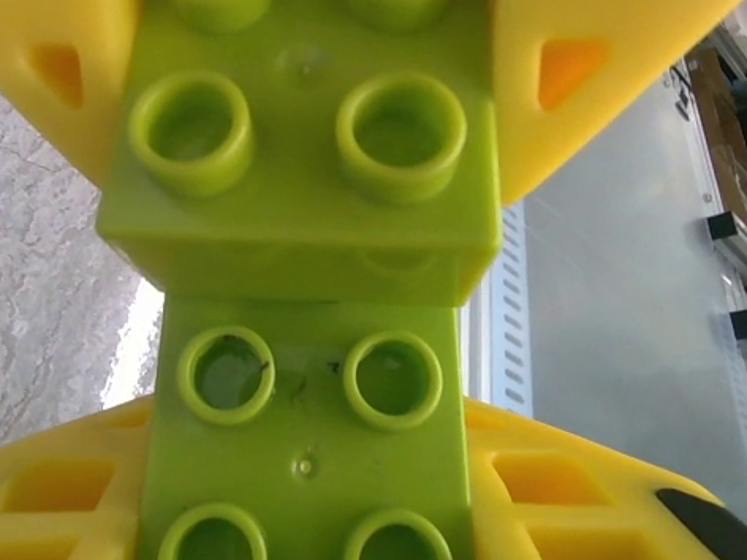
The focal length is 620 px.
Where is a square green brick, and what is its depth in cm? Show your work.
Location: (309, 429)
Opposite edges: (151, 434), (464, 434)
Span in pixels = 464 - 151 = 313 px
Real span ≈ 3.1 cm
Distance from the camera = focal length * real span / span in pixels = 620 * 3.1 / 313 = 6.1 cm
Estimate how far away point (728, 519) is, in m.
0.06
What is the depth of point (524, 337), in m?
0.36
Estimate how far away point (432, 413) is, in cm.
6.0
